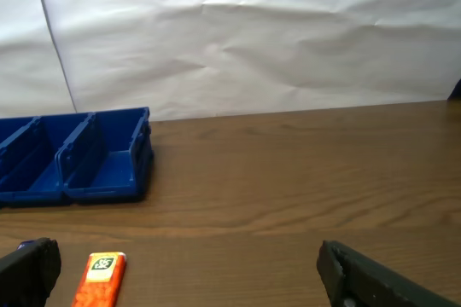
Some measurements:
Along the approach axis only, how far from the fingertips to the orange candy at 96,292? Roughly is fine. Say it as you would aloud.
Four inches.
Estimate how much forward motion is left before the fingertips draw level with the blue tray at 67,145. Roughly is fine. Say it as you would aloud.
Ten inches.
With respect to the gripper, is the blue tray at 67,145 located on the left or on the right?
Left.
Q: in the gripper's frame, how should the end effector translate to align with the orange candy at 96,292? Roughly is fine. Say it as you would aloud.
Left by three inches / down by six inches.
